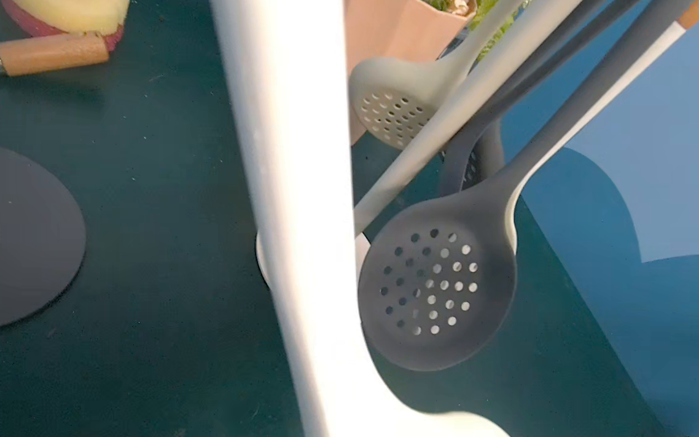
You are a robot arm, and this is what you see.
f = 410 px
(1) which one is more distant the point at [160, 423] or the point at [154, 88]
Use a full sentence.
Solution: Looking at the point at [160, 423] and the point at [154, 88], the one further back is the point at [154, 88].
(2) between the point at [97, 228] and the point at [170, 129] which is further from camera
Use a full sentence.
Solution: Comparing the point at [170, 129] and the point at [97, 228], the more distant object is the point at [170, 129].
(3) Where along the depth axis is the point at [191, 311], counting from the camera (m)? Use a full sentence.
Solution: Seen from the camera, the point at [191, 311] lies at a depth of 0.31 m.
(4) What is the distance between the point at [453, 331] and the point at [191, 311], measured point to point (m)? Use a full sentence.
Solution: The distance of the point at [453, 331] from the point at [191, 311] is about 0.20 m.
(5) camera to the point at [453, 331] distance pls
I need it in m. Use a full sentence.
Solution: Measured from the camera, the point at [453, 331] is 0.27 m away.
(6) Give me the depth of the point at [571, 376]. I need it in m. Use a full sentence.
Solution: The camera sees the point at [571, 376] at a depth of 0.53 m.
